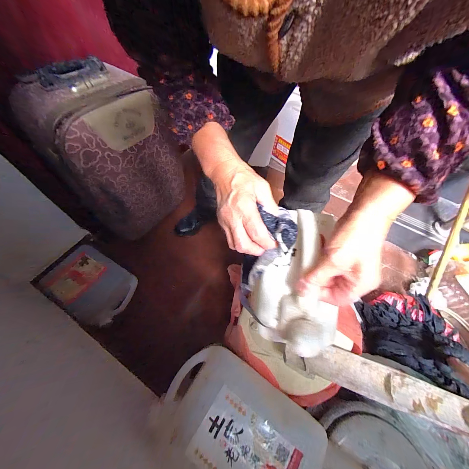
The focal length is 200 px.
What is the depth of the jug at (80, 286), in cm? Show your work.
Endpoints: (60, 261), (122, 311)
Physical size ≈ 27.8 cm
Size in pixels = √((122 − 60)² + (311 − 261)²) = 80 px
Distance = focal length × physical size ÷ size in pixels = 200 × 27.8 ÷ 80 = 69.5 cm
